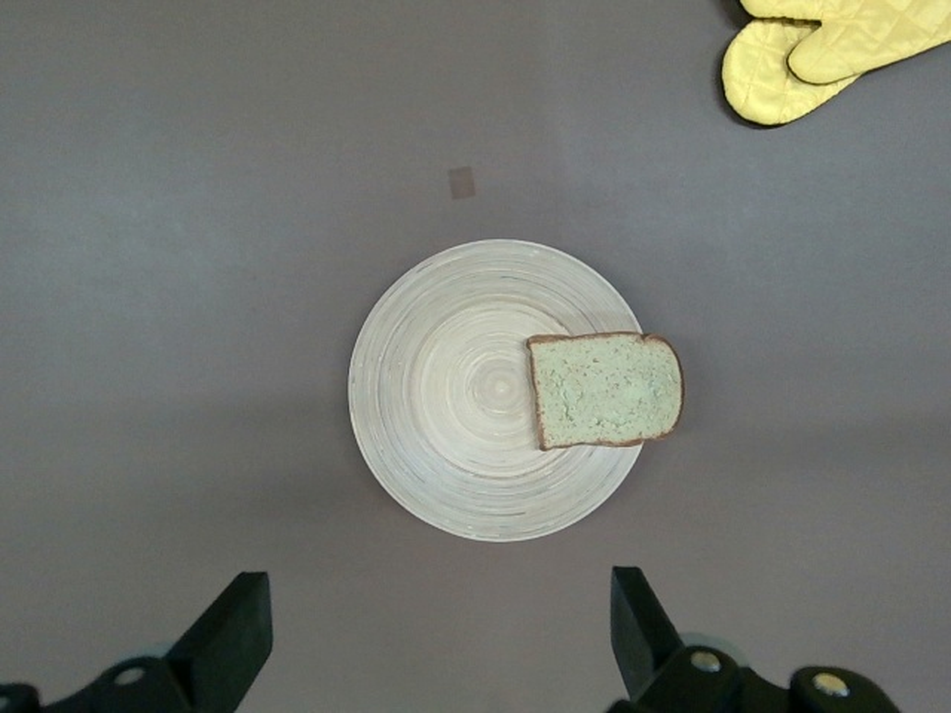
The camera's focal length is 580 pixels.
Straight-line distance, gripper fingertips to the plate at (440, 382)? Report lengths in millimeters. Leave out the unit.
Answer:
434
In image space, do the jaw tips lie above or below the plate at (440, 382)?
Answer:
below
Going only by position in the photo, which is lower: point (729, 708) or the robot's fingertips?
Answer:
point (729, 708)
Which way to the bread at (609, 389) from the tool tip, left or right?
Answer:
right
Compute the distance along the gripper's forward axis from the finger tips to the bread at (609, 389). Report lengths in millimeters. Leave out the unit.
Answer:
388
